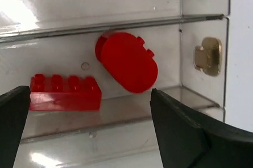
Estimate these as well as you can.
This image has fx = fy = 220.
- gripper advance to level with the tray seen at (203,17): 67 mm
- hand lateral shift for the tray seen at (203,17): 92 mm right
